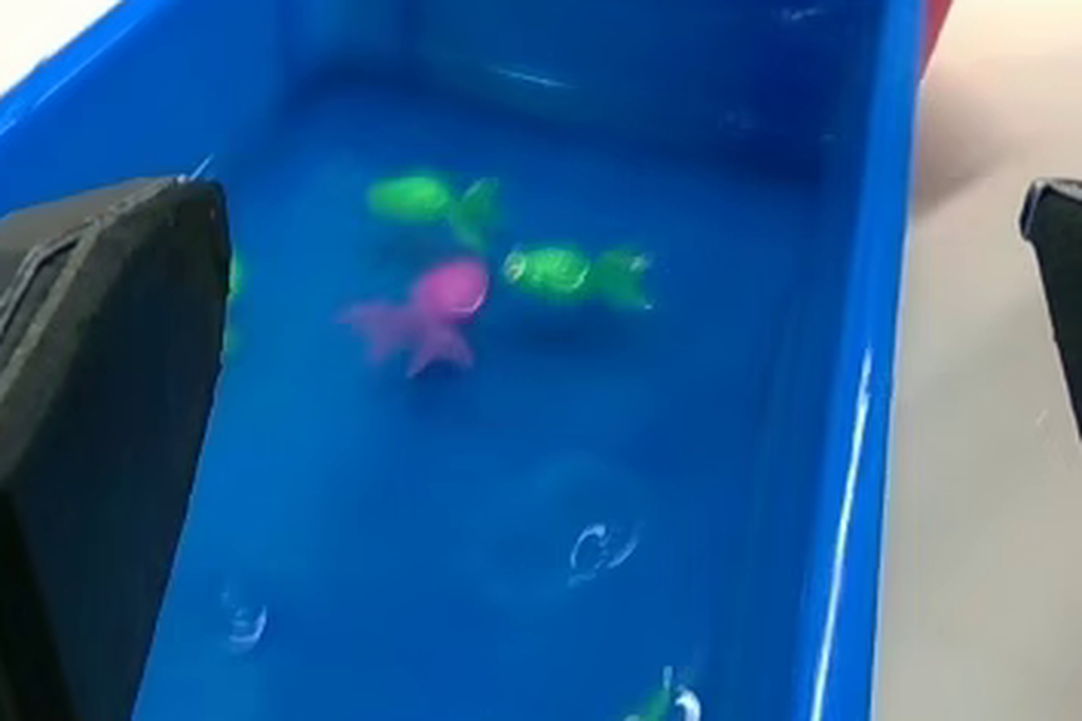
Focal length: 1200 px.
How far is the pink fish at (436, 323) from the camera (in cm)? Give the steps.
Actual span ≈ 3.1 cm
Edge pixels: (370, 354), (484, 301)
Apparent span = √((484 − 370)² + (354 − 301)²) = 126 px
Depth = focal length × actual span ÷ apparent span = 1200 × 3.1 ÷ 126 = 29.5 cm
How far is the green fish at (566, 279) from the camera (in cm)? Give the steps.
Actual span ≈ 3.6 cm
Edge pixels: (505, 279), (640, 279)
Apparent span = 640 − 505 = 135 px
Depth = focal length × actual span ÷ apparent span = 1200 × 3.6 ÷ 135 = 32.0 cm
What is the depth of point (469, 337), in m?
0.297
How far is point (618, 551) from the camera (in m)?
0.249
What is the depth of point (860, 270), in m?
0.230
